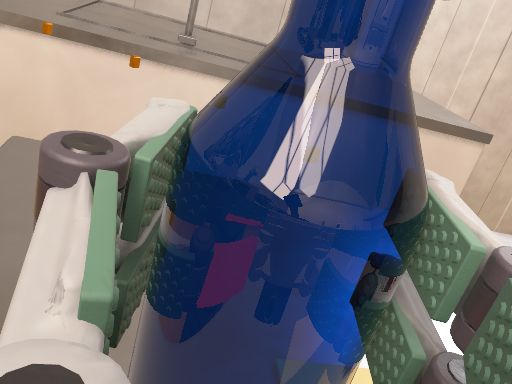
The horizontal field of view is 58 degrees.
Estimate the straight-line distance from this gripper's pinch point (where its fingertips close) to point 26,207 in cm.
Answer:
50.4

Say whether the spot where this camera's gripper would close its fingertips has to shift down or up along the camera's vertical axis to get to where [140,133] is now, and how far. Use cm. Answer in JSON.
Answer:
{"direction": "up", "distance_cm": 2.5}

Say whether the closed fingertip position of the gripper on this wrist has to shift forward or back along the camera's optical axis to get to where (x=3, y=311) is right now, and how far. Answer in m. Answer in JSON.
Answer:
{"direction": "forward", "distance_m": 0.267}

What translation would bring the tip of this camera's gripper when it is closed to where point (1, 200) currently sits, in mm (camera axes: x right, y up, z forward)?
(-311, 2, 418)

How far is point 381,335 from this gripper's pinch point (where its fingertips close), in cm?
3.8

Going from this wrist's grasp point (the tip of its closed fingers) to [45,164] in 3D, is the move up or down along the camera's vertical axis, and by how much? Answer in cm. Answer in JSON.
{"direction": "up", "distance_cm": 1.7}

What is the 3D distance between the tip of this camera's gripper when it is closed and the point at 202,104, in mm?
1517

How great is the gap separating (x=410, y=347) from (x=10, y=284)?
0.418 m

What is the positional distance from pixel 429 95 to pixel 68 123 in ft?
7.318

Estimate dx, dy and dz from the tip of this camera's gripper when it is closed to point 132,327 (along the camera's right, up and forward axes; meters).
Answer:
(-0.120, -0.112, 0.291)

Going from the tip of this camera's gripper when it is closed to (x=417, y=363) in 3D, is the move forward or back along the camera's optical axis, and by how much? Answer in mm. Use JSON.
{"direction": "back", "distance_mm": 23}

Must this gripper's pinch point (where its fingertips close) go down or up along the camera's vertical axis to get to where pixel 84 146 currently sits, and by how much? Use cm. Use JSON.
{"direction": "up", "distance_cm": 2.0}

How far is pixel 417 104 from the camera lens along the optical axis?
197.4 cm

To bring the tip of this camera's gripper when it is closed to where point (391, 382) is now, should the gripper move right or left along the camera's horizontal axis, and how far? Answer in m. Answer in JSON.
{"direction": "right", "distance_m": 0.026}

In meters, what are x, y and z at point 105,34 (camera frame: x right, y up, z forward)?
(-0.489, 0.511, 1.485)

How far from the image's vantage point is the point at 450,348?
0.521 m

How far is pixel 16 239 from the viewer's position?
48.8 cm

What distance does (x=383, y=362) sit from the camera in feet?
0.389

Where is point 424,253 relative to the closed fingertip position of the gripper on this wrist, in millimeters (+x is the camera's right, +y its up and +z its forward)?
(34, -3, -18)

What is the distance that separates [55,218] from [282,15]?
272.2cm
